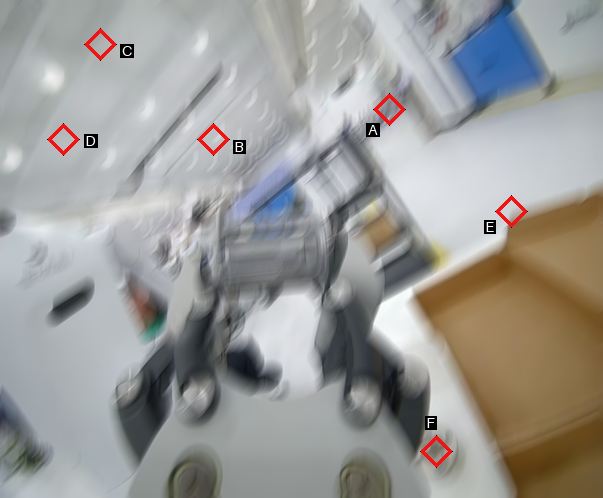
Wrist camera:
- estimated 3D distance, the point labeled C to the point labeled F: 3.87 m
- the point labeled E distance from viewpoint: 1.52 m
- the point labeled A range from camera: 4.84 m
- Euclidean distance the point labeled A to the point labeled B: 3.95 m
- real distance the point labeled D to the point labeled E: 4.80 m
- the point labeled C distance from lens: 2.10 m
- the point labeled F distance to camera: 0.33 m
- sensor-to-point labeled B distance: 5.05 m
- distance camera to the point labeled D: 2.62 m
